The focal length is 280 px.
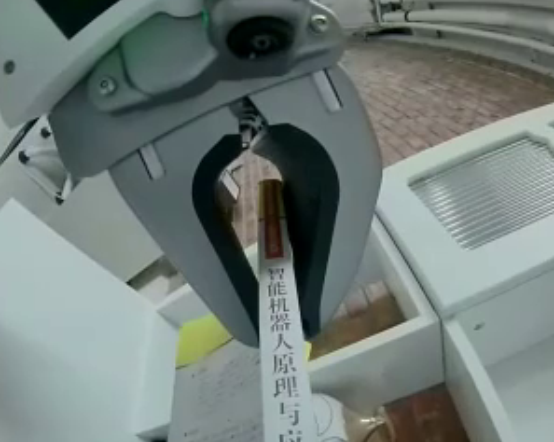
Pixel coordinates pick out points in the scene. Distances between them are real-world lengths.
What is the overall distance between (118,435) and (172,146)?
1.571ft

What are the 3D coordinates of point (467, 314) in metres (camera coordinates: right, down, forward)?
(0.210, 0.090, 0.259)

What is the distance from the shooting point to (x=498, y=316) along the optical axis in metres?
0.271

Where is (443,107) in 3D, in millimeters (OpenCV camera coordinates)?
(751, -577, 1243)

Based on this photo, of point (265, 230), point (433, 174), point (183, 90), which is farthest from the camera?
point (433, 174)

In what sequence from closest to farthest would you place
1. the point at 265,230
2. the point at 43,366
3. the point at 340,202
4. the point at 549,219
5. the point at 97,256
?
1. the point at 340,202
2. the point at 265,230
3. the point at 549,219
4. the point at 43,366
5. the point at 97,256

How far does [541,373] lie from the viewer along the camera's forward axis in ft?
1.006

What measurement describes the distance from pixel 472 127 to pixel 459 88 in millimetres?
473

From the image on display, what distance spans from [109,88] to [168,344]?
1.910 ft

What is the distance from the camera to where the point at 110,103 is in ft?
0.286

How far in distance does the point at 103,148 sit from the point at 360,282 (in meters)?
0.593

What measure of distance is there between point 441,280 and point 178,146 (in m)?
0.294

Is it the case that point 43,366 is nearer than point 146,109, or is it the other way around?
point 146,109

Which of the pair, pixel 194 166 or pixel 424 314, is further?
pixel 424 314

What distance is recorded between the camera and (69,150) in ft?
0.304

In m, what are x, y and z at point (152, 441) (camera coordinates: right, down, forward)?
(-0.231, 0.361, 0.370)

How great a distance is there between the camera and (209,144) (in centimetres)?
10.4

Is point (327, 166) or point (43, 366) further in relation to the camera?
point (43, 366)

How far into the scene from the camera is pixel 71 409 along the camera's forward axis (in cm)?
30.6

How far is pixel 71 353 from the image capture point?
366 mm

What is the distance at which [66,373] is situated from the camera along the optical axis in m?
0.337

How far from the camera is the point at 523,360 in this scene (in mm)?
339

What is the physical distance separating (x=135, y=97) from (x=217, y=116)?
0.091ft
